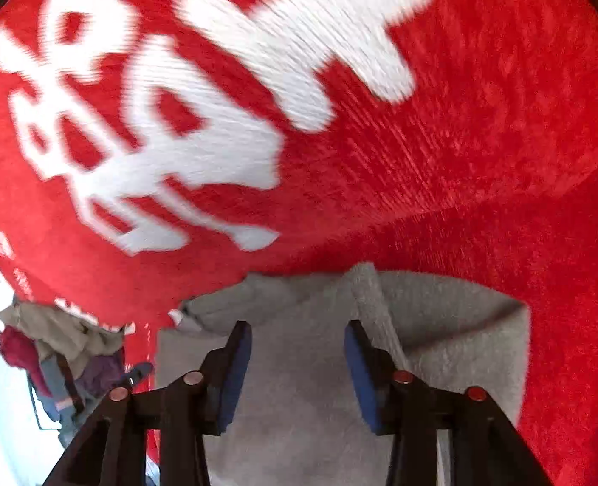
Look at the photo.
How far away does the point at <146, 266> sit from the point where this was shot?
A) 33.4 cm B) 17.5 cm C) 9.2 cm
B)
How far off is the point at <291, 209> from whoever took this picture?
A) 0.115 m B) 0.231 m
A)
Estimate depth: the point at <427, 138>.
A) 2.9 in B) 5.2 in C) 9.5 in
A)
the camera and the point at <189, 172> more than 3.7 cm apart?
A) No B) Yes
B)
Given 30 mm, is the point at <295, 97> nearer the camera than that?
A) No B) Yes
A)
